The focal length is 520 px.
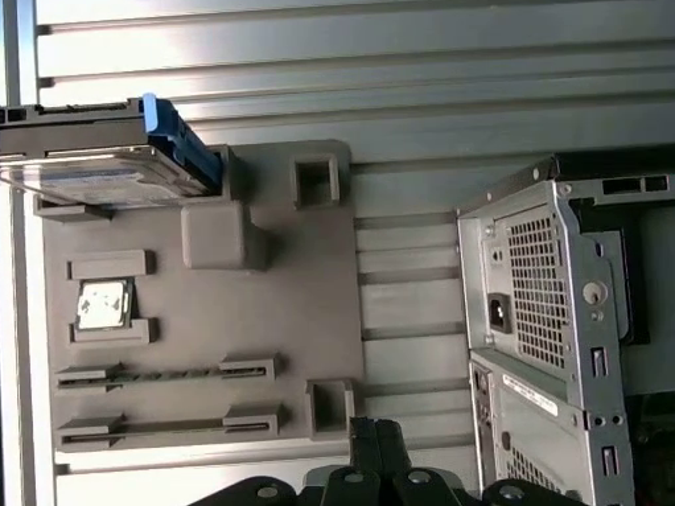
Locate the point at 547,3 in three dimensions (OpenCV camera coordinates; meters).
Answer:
(0.157, -0.186, 0.382)

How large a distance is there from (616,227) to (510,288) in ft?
0.36

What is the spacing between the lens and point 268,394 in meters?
0.36

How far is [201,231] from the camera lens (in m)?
0.23

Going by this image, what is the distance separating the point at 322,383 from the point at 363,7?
10.74 inches

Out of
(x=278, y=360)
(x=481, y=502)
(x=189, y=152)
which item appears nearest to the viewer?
(x=481, y=502)

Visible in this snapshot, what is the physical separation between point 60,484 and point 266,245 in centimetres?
22.3

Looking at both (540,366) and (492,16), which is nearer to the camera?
(540,366)

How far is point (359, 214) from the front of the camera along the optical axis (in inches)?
14.79

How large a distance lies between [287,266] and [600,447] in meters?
0.23

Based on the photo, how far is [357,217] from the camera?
376 millimetres

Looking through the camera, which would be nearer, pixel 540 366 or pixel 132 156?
pixel 132 156

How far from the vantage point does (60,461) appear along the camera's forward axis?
36.8 centimetres

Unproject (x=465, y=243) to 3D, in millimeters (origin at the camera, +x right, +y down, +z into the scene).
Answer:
(90, -7, 366)

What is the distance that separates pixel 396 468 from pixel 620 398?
12.4 cm

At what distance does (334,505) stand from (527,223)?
0.21 meters

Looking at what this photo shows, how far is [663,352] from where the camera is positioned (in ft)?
0.71

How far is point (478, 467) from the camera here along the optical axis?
35.6cm

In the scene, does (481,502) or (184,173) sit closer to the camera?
(481,502)

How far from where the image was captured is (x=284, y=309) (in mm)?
367

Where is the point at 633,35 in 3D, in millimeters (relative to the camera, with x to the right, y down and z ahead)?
(221, -163, 382)

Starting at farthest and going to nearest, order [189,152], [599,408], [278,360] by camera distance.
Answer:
[278,360], [189,152], [599,408]

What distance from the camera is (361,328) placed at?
37.3 centimetres
